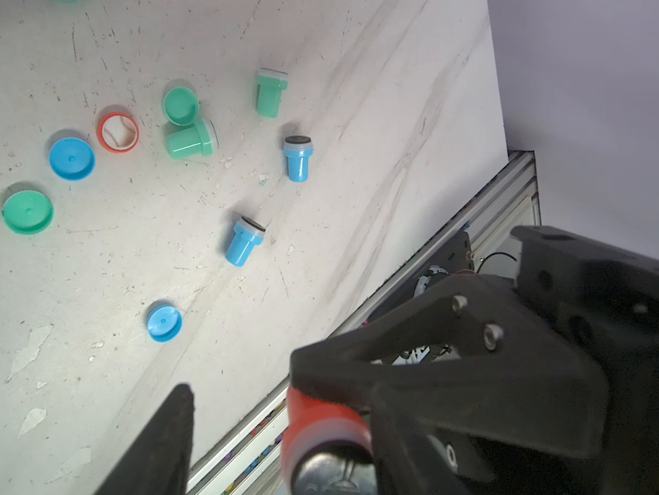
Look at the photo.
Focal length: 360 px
Suppose a hand presses on the camera-view right side of the red-rimmed cap at pixel (117, 127) and shoves it sideways; will the red-rimmed cap at pixel (117, 127) go away from the gripper or toward the gripper?
Away from the gripper
Which side edge, right or left, could the red-rimmed cap at pixel (117, 127) reach only after the longer sideways trip?
Right
With pixel columns counted from the left edge, is the centre column minus the blue cap at pixel (71, 156)'s column negative or positive?
Positive
After exchanging the two side halves of this picture, would the right half contain the blue cap at pixel (71, 156)?
Yes
